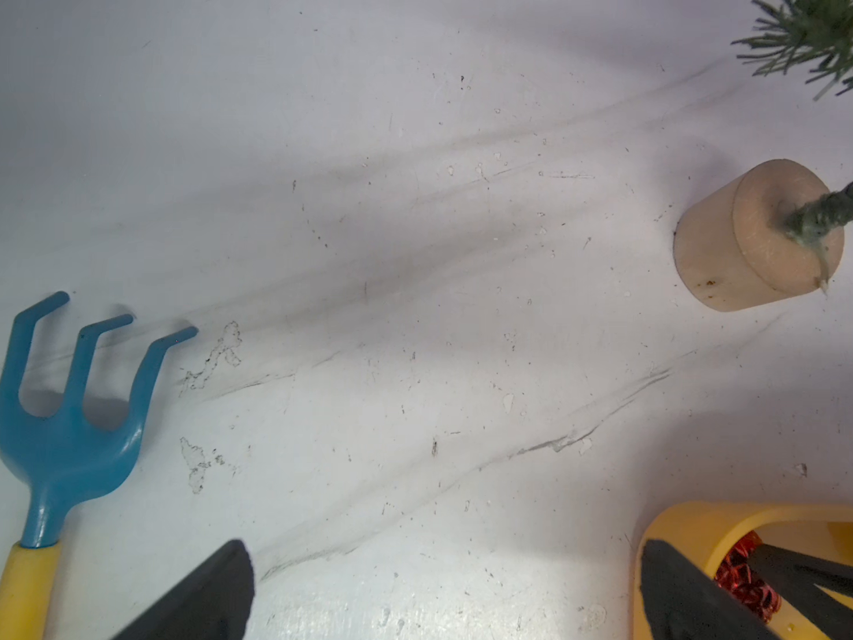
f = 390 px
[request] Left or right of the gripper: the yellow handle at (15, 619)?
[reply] left
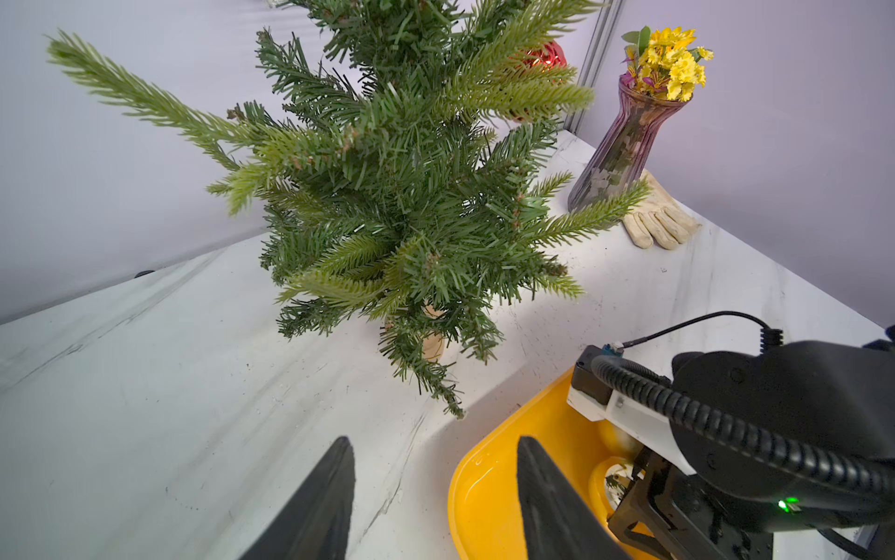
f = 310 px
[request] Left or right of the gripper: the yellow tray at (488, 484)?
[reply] right
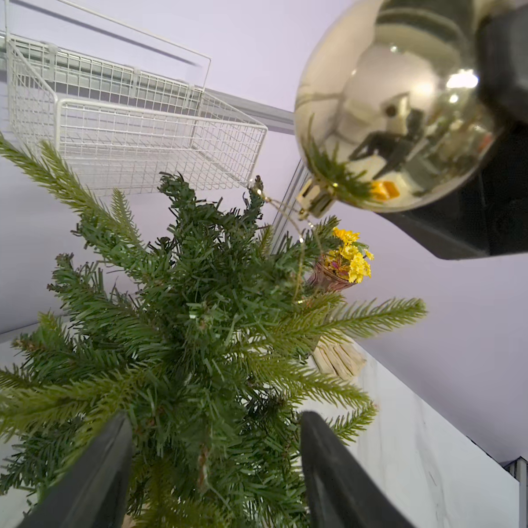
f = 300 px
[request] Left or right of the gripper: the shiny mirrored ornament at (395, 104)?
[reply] right
